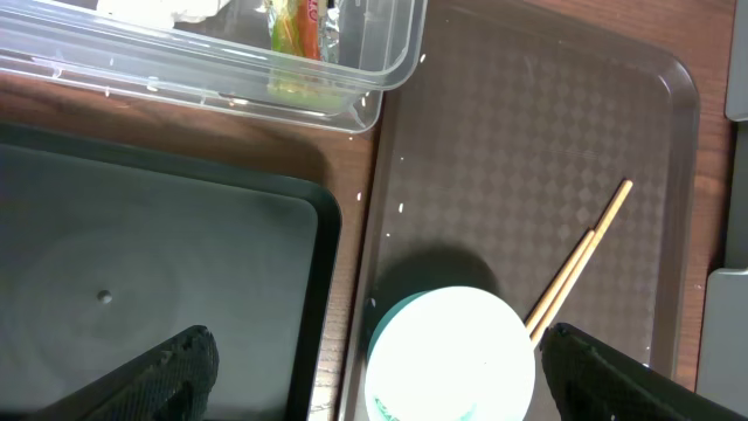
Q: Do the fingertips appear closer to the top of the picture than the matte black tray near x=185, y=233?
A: No.
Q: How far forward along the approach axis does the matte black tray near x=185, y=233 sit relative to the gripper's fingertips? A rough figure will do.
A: 15 centimeters.
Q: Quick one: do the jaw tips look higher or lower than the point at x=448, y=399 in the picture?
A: Higher.
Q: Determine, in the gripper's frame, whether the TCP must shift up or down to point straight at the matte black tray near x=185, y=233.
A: Down.
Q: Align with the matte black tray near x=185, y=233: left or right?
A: Left.
